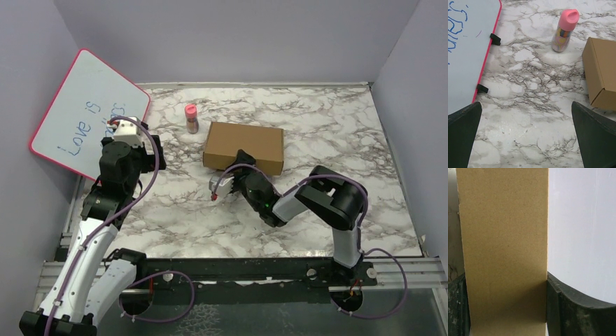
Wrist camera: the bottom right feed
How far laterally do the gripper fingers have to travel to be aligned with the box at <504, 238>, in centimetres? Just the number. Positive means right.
-0.1

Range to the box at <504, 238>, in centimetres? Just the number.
10.1

